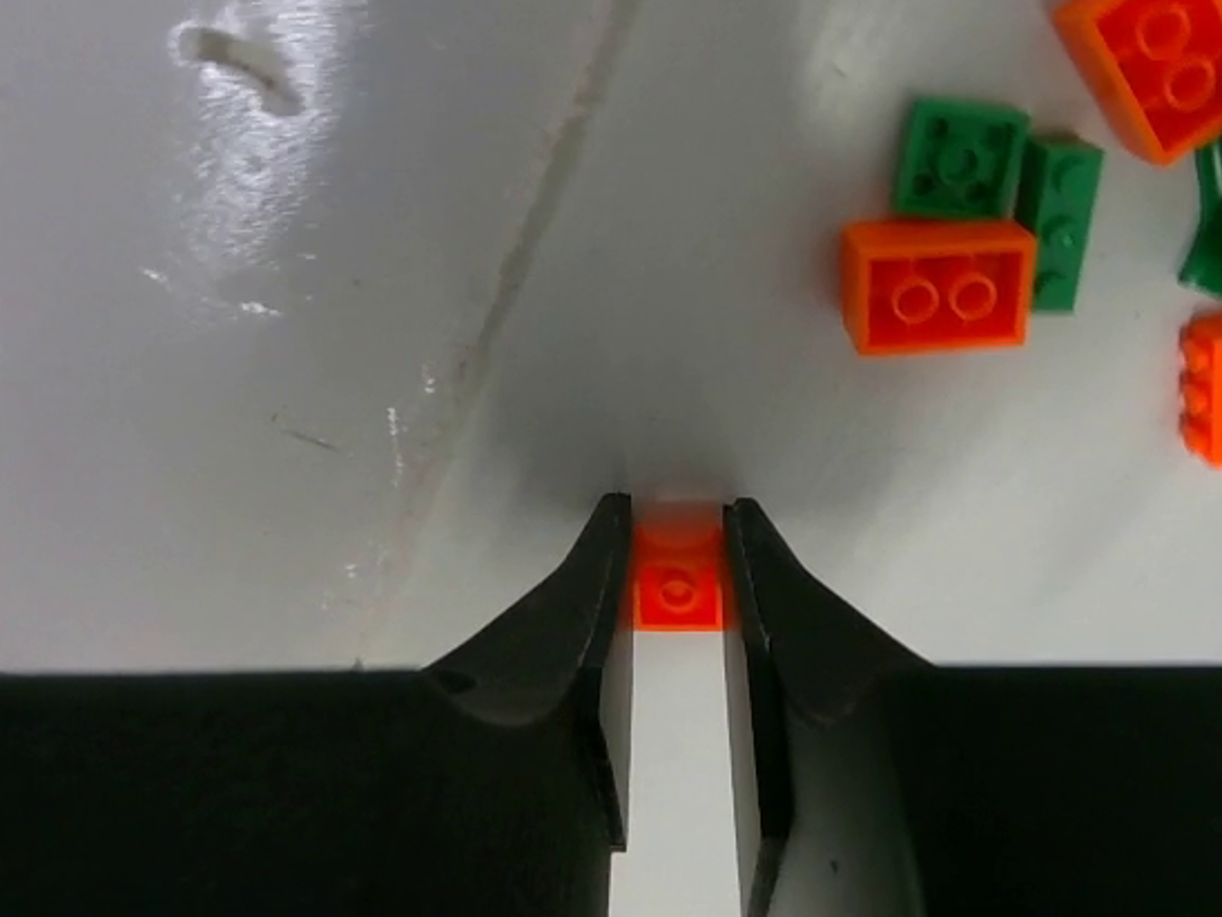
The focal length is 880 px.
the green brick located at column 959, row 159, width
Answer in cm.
1.7 cm
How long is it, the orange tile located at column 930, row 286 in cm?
2.5 cm
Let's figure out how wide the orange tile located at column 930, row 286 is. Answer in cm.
1.8 cm
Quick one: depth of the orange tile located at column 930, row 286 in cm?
11.9 cm
